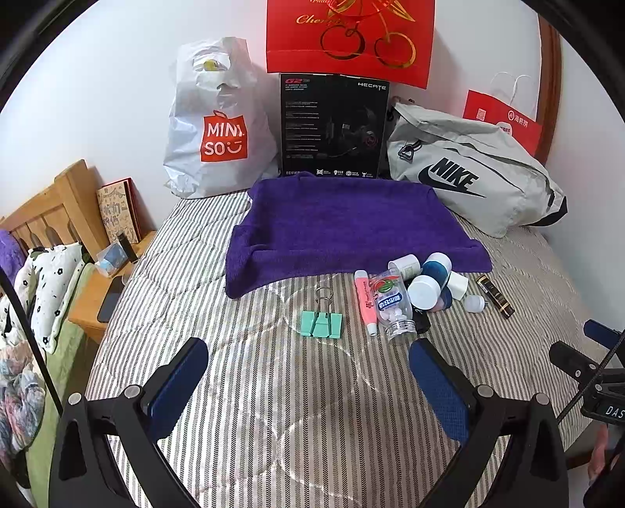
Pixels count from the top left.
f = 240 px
**Question:** how far pixel (377, 297) from pixel (182, 246)
[inches]
**Answer:** Straight line: 12 in.

**Question:** how far pixel (184, 244) from pixel (104, 306)
[inches]
**Answer:** Straight line: 15 in.

**Question:** how far pixel (398, 465) from pixel (432, 319)
[inches]
**Answer:** Straight line: 7 in.

**Question:** Looking at this photo, what's the depth of pixel (288, 380), in inches?
**Answer:** I'd estimate 8 in.

**Question:** what is distance of pixel (182, 246) to the camera
[inches]
**Answer:** 14 in from the camera.

